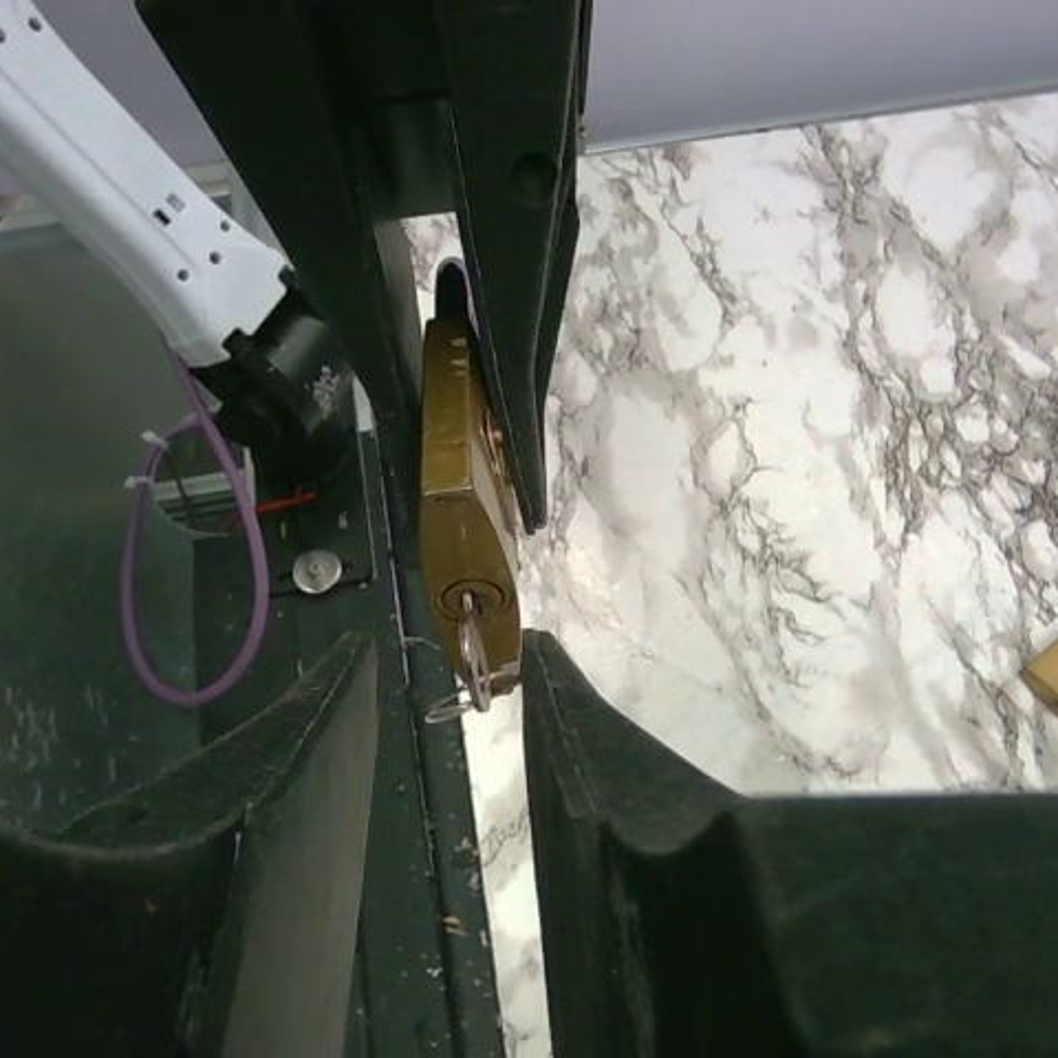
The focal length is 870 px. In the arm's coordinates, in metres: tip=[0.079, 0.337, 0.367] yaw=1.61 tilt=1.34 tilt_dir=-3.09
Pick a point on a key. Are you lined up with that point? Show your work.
Key: pixel (468, 657)
Spot straight below the gripper: (457, 687)
Gap right in the image ~ 0.002 m
Gap up in the image ~ 0.005 m
Image right, in the arm's axes = (cos(yaw), sin(yaw)) = (cos(1.61), sin(1.61)) = (-0.039, 0.999)
Image up, in the arm's axes = (-sin(yaw), cos(yaw)) = (-0.999, -0.039)
Move = gap right * image right + gap up * image up = 0.002 * (-0.039, 0.999) + 0.005 * (-0.999, -0.039) = (-0.005, 0.002) m
New position = tip + move = (0.079, 0.337) + (-0.005, 0.002) = (0.074, 0.339) m
Distance to move = sqrt((-0.005)**2 + 0.002**2) = 0.005 m
Lined up (within 0.02 m)? 0.005 < 0.02, so yes
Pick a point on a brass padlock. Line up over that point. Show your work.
Brass padlock: pixel (461, 474)
Spot straight below the gripper: (457, 687)
Gap right in the image ~ 0.003 m
Gap up in the image ~ 0.025 m
Image right, in the arm's axes = (cos(yaw), sin(yaw)) = (cos(1.61), sin(1.61)) = (-0.039, 0.999)
Image up, in the arm's axes = (-sin(yaw), cos(yaw)) = (-0.999, -0.039)
Move = gap right * image right + gap up * image up = 0.003 * (-0.039, 0.999) + 0.025 * (-0.999, -0.039) = (-0.025, 0.002) m
New position = tip + move = (0.079, 0.337) + (-0.025, 0.002) = (0.054, 0.339) m
Distance to move = sqrt((-0.025)**2 + 0.002**2) = 0.025 m
Lined up to begin with (within 0.02 m)? 0.025 >= 0.02, so no
